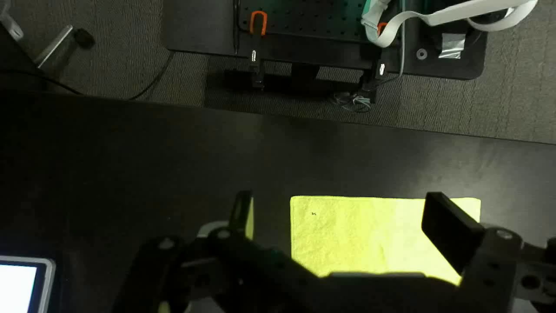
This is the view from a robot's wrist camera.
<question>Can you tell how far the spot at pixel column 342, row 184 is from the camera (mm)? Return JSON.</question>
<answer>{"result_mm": 618}</answer>
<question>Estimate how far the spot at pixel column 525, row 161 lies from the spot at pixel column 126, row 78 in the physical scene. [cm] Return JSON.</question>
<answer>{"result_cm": 135.3}</answer>
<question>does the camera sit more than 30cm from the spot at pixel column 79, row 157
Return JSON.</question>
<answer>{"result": true}</answer>
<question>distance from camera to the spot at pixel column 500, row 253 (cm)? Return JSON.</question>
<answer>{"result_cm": 9.9}</answer>
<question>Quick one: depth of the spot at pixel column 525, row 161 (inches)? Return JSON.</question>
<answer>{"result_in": 23.6}</answer>
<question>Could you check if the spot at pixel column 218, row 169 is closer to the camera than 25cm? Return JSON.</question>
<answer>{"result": false}</answer>
